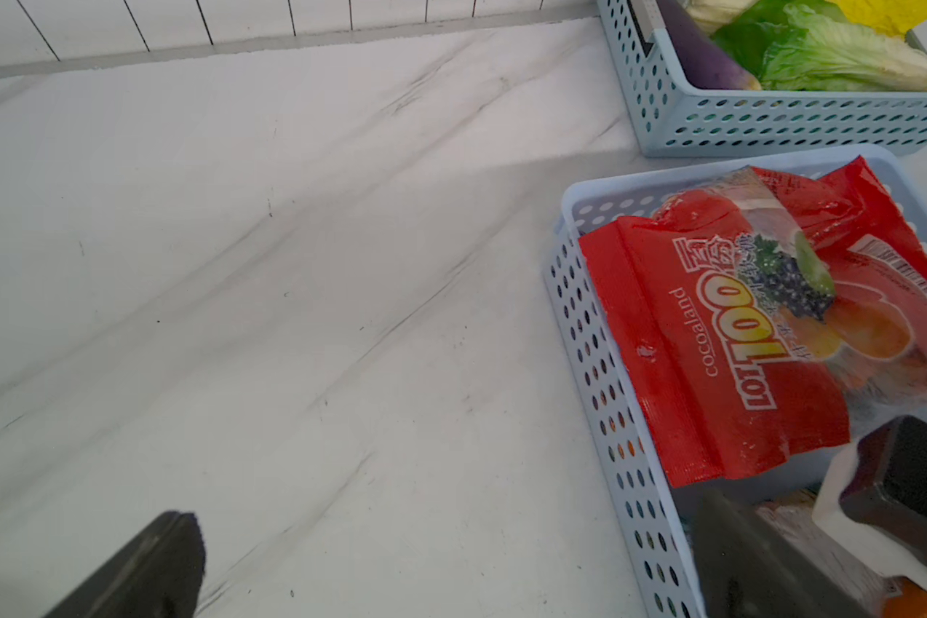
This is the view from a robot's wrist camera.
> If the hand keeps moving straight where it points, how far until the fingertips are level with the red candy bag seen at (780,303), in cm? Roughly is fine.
14 centimetres.
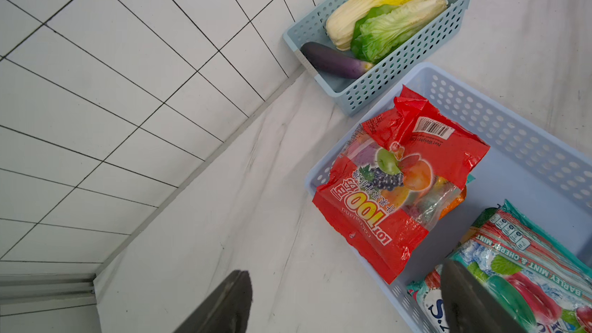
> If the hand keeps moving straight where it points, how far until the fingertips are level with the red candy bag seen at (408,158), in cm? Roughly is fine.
17 centimetres.
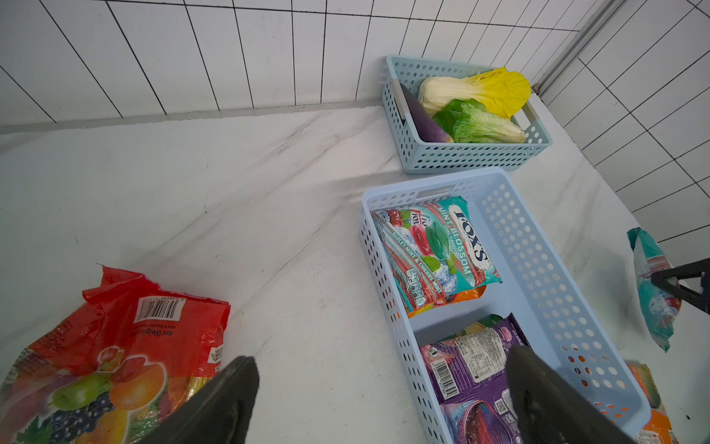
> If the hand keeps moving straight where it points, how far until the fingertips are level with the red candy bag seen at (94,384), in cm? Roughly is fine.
6 centimetres.
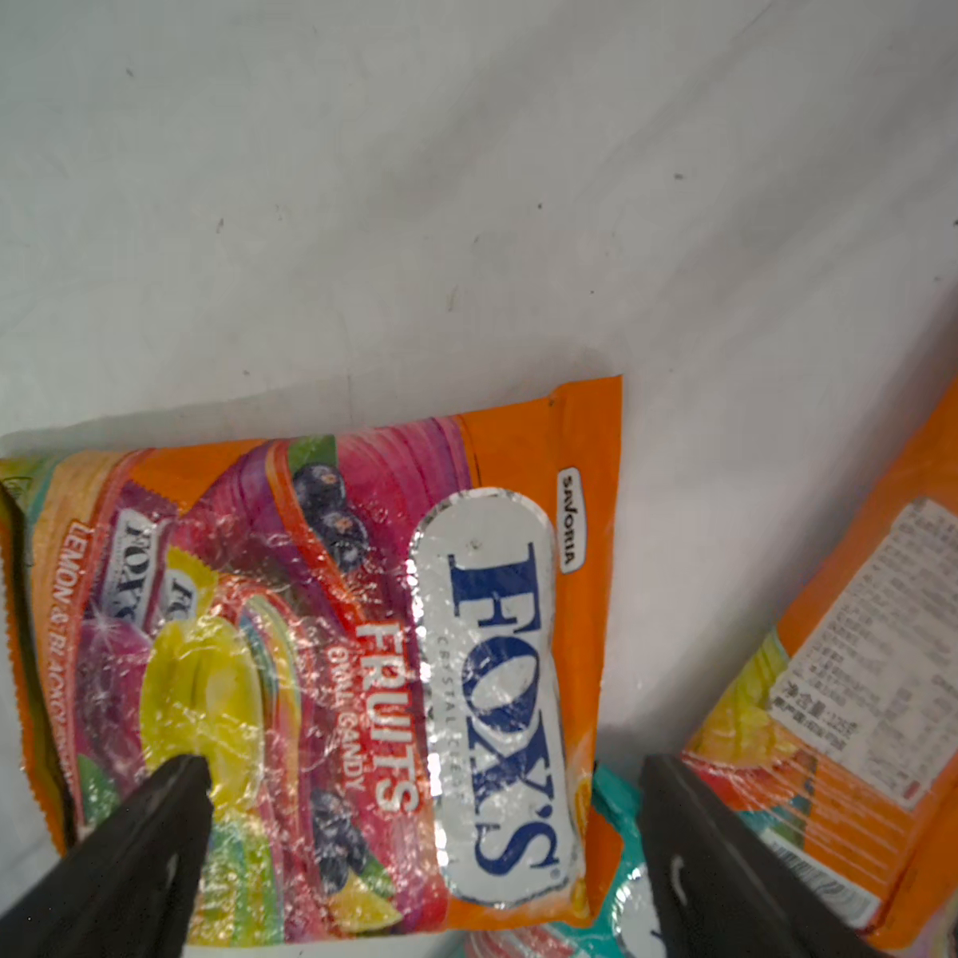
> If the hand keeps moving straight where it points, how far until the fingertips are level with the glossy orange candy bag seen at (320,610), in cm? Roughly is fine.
4 centimetres.
